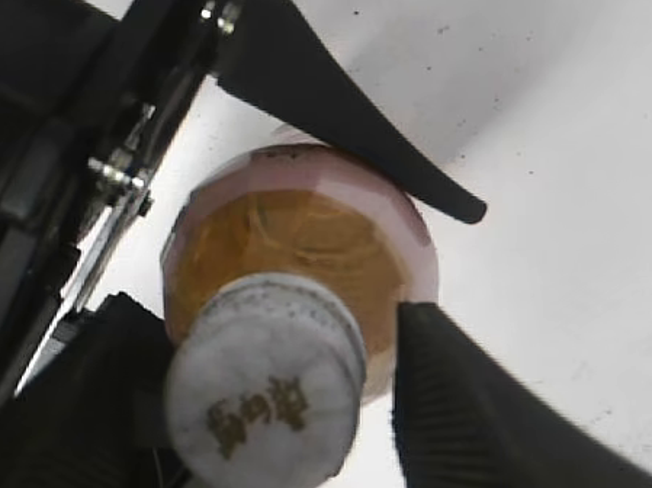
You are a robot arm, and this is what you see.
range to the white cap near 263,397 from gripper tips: 23 millimeters.
